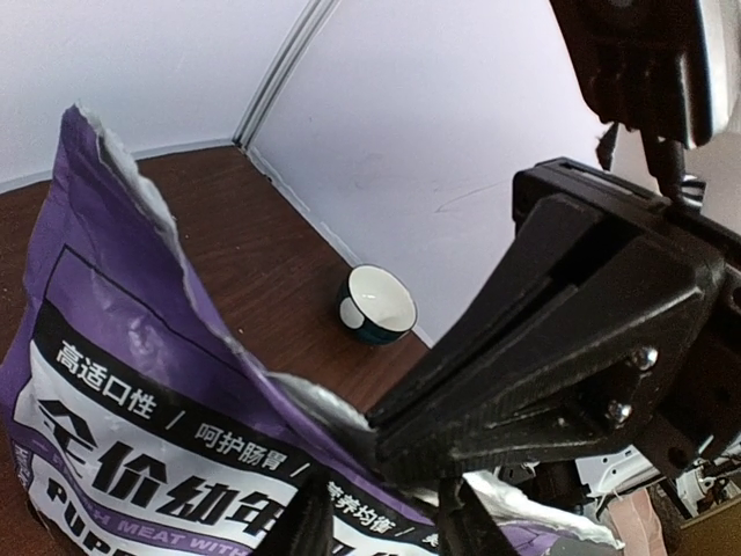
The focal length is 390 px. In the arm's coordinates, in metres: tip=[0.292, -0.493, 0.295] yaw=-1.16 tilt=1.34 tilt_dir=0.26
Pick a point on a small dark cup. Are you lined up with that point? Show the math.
Small dark cup: pixel (376, 307)
Where the gripper would land if it went straight down: (384, 491)
Offset right in the picture ~ 0.135 m (measured in the arm's xy plane; from this camera angle, the point appears left of the landing spot)
Offset up in the picture ~ 0.352 m
Picture right, in the arm's axes = (cos(yaw), sin(yaw)) = (cos(-1.16), sin(-1.16)) = (0.399, -0.917)
Picture up, in the arm's axes = (-sin(yaw), cos(yaw)) = (0.917, 0.399)
Move = offset right * picture right + offset up * picture up = 0.135 * (0.399, -0.917) + 0.352 * (0.917, 0.399) = (0.377, 0.017) m
Goal = tip + move = (0.292, -0.493) + (0.377, 0.017) = (0.669, -0.476) m
Length of the move = sqrt(0.377**2 + 0.017**2) = 0.377 m
Lined up (within 0.02 m)? 0.377 >= 0.02, so no
